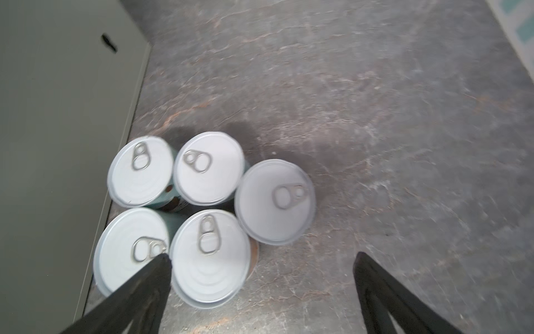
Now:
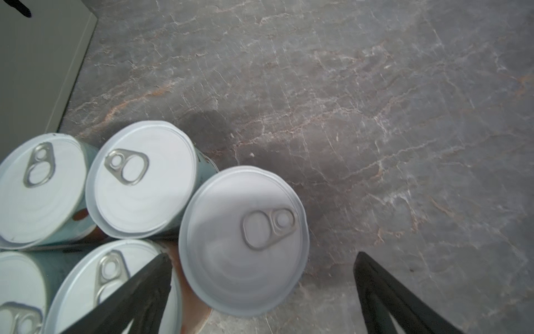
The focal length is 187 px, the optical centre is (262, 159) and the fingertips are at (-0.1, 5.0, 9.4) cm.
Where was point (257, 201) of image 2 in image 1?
[282, 180]
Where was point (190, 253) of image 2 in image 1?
[243, 212]
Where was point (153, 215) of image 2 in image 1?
[217, 192]
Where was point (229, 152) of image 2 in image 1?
[257, 151]
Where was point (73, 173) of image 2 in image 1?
[163, 162]
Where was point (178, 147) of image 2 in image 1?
[230, 149]
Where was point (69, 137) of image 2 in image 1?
[157, 139]
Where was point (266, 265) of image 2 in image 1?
[288, 217]
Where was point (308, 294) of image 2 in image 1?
[313, 249]
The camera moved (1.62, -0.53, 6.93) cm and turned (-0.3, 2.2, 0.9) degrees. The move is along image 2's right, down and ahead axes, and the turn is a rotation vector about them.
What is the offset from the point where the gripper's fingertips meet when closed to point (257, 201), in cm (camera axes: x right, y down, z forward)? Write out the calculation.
Same point in image 1: (282, 180)
Lens distortion: small
With the camera's turn undone = (282, 180) rotated by (0.3, -2.2, -0.9) degrees = (275, 179)
Disparity in y = 179 − 201 = -22 px
Pixels from centre = 179 − 159 = 20 px
Depth = (focal length × move down − pixels from centre × move ahead) ÷ disparity = (187 × (-0.53) − 20 × 6.93) ÷ (-22) = (-99.11 − 138.6) ÷ (-22) = -237.71 ÷ (-22) = 10.8 cm
Right of the camera = (x − centre x) × depth ÷ focal length = (257 − 262) × 10.8 ÷ 187 = -0.3 cm
Down from the camera = (y − centre y) × depth ÷ focal length = (201 − 159) × 10.8 ÷ 187 = 2.4 cm
From the fingertips = (right, down, depth) − fingertips = (-0.3, 2.4, 10.8) − (-0.1, 5.0, 9.4) = (-0.2, -2.6, 1.4) cm
Between the fingers? no
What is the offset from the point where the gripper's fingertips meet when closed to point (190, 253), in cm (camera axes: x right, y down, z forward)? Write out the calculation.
Same point in image 1: (243, 212)
Lens distortion: small
With the camera's turn undone = (243, 212) rotated by (0.3, -2.2, -0.9) degrees = (237, 212)
Disparity in x = 237 − 190 = 47 px
Pixels from centre = 237 − 262 = -25 px
Depth = (focal length × move right − pixels from centre × move ahead) ÷ disparity = (187 × 1.62 − (-25) × 6.93) ÷ 47 = (302.94 − (-173.25)) ÷ 47 = 476.19 ÷ 47 = 10.1 cm
Right of the camera ≈ -3.9 cm
Down from the camera ≈ 4.8 cm
From the fingertips = (right, down, depth) − fingertips = (-3.9, 4.8, 10.1) − (-0.1, 5.0, 9.4) = (-3.8, -0.2, 0.7) cm
Between the fingers? maybe
